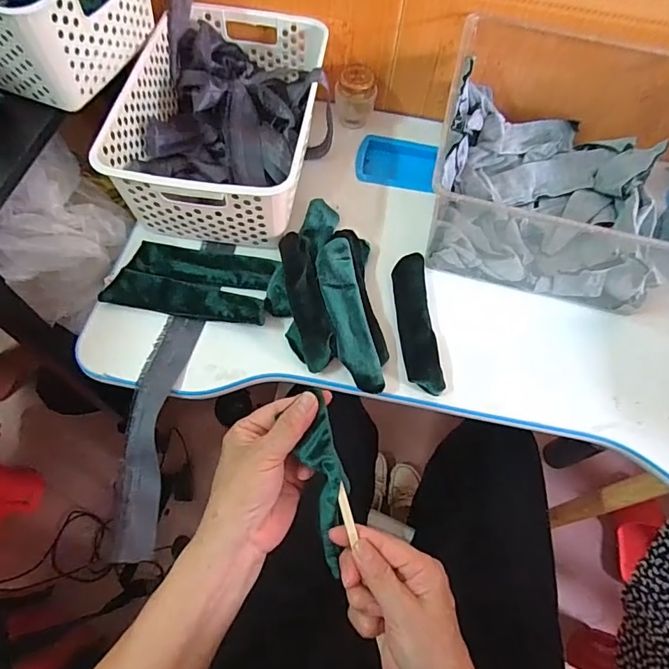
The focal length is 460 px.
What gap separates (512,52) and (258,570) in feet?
2.22

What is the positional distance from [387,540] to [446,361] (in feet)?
0.70

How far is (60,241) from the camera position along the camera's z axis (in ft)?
1.76

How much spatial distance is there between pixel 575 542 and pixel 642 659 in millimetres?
397

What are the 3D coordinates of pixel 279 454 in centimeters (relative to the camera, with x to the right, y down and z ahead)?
(-4.0, 8.7, 33.1)

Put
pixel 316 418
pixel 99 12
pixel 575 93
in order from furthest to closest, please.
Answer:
pixel 575 93 > pixel 99 12 > pixel 316 418

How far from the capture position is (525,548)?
537 mm

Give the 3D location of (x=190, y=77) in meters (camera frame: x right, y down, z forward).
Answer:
(-0.196, -0.352, 0.627)

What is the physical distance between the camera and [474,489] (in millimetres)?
573

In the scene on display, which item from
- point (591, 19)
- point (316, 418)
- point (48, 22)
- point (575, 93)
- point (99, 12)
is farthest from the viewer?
point (575, 93)

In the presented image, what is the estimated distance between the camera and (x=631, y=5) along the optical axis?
0.54 meters

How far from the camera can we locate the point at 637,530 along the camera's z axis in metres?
1.01

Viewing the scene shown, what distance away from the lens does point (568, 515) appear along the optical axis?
0.80m

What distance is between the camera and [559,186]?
597mm

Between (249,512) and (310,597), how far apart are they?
22.4 cm

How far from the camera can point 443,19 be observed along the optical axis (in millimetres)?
588

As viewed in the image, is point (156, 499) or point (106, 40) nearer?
point (156, 499)

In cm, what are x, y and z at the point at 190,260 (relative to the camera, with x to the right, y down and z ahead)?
(-16.9, -8.7, 53.9)

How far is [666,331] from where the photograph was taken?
0.54 metres

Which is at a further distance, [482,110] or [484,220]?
[482,110]

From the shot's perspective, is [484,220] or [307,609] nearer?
[307,609]

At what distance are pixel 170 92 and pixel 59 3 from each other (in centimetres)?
18.2

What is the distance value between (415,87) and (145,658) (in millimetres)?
722
